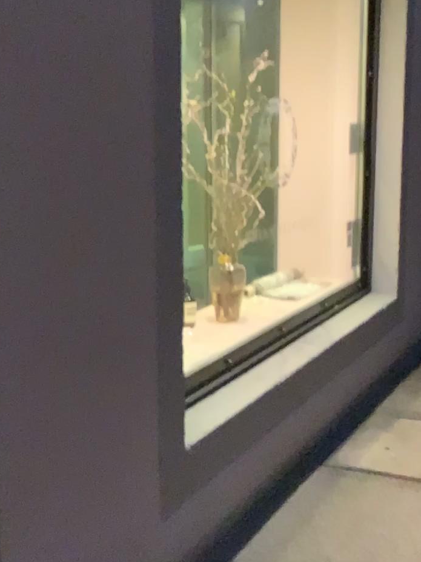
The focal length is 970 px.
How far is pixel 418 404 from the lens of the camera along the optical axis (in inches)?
169

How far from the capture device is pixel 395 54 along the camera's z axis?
4730mm

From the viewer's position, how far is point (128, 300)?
2379 mm

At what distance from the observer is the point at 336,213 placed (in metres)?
4.76

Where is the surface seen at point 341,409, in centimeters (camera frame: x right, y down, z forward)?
(55, 54, 406)

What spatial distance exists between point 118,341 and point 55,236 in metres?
0.39

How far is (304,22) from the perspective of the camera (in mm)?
4694

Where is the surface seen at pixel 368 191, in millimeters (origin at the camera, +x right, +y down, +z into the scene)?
(783, -446, 4793)

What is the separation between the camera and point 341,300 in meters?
4.57

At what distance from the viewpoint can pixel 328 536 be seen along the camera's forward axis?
3.02 m

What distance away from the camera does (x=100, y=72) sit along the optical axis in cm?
218

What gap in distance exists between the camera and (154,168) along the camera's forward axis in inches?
97.0

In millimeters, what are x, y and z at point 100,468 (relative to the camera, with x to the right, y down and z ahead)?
(-261, 445, 2311)
